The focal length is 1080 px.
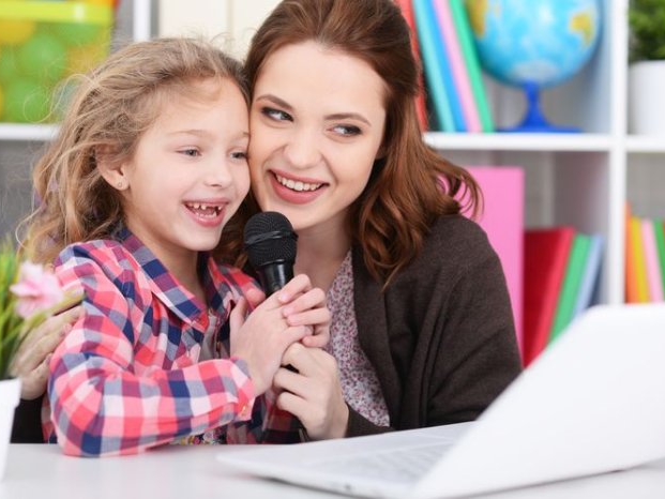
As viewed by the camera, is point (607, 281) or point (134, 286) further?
point (607, 281)

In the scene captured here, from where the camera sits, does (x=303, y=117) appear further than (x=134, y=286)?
Yes

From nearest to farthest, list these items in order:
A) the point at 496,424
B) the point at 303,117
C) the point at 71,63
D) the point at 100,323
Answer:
1. the point at 496,424
2. the point at 100,323
3. the point at 303,117
4. the point at 71,63

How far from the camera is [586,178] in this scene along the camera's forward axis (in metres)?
2.39

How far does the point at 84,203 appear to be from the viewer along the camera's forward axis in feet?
4.67

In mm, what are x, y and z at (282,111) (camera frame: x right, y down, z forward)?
(-71, -193, 1516)

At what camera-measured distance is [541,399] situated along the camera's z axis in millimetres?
734

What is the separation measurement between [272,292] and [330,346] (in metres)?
0.36

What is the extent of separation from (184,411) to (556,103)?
179 centimetres

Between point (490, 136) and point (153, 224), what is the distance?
102cm

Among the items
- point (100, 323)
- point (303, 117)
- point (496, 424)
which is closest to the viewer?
point (496, 424)

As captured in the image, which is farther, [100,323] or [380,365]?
[380,365]

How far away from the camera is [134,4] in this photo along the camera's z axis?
2.34 m

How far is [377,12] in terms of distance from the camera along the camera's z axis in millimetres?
1597

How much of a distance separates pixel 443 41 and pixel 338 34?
2.35ft

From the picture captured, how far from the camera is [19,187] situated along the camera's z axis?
2360 mm

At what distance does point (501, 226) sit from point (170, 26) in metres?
0.79

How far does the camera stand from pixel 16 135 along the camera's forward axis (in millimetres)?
2179

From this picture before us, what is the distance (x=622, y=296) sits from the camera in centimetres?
227

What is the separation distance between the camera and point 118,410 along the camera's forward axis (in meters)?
1.00

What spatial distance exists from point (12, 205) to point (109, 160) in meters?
1.16

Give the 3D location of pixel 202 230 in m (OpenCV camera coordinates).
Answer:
(-0.16, -0.02, 1.37)

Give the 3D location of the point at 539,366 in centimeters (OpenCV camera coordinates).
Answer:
(14, 8, 70)
